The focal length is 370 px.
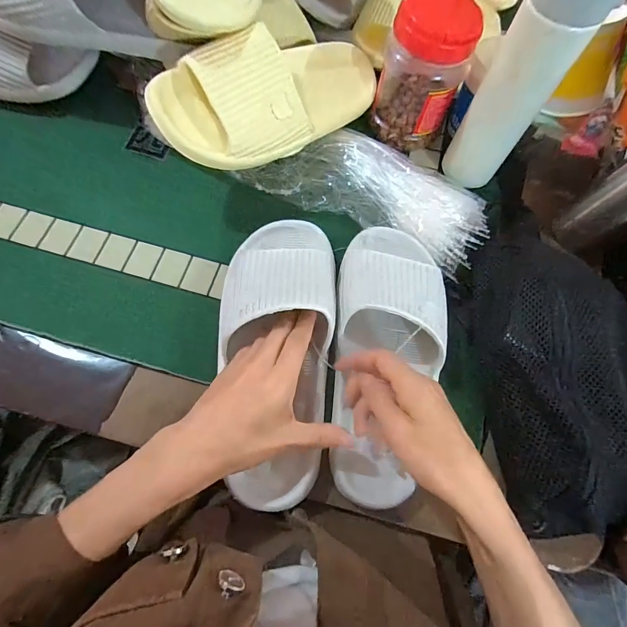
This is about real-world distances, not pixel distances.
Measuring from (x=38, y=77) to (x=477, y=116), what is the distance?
50.3 cm

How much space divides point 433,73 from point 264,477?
454mm

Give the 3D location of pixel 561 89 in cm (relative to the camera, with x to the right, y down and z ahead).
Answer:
(26.9, -24.3, 40.2)

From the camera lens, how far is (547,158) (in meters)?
0.49

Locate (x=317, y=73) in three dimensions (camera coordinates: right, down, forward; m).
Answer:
(0.005, -0.271, 0.418)

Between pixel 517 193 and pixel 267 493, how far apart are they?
44.4 centimetres

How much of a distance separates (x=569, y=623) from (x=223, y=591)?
0.22 m

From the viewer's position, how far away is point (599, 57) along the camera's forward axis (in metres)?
0.37

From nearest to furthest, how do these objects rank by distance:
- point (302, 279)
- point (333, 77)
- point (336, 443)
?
point (336, 443) < point (302, 279) < point (333, 77)

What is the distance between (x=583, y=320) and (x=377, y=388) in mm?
189

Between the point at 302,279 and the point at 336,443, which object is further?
the point at 302,279

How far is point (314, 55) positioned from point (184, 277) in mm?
290

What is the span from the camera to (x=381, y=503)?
1.022 feet

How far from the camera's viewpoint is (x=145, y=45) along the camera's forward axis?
1.408ft

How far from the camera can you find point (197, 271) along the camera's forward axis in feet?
1.29

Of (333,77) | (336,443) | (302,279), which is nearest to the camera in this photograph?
(336,443)

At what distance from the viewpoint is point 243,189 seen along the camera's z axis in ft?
1.39

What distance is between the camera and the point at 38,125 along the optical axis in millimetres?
439

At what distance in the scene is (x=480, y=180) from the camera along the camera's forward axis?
45.0 centimetres

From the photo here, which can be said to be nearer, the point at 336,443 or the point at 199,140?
the point at 336,443

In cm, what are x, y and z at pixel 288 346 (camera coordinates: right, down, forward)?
(-2.0, 2.8, 30.8)

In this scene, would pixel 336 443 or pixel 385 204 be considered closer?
pixel 336 443

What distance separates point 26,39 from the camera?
411 mm
